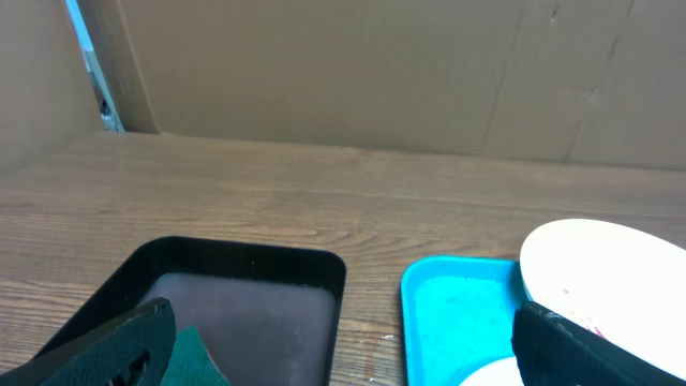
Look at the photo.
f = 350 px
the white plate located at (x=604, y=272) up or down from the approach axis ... Down
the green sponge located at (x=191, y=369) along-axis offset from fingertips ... 8.0 cm
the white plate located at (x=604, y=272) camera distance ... 33.2 cm
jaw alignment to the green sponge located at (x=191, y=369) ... 9.8 cm to the left / 12.8 cm down
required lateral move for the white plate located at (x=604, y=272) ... Right
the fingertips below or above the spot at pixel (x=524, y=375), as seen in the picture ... Above
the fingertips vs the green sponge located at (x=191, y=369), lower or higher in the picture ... Higher
